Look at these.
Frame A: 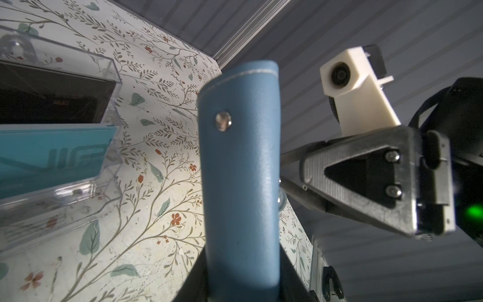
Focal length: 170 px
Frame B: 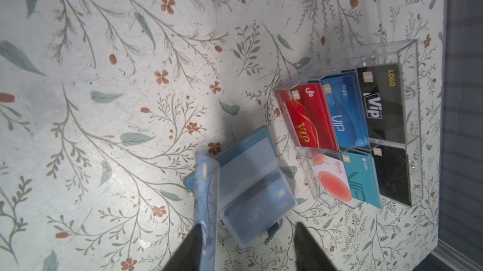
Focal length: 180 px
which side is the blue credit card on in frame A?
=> Left.
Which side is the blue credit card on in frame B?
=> Right.
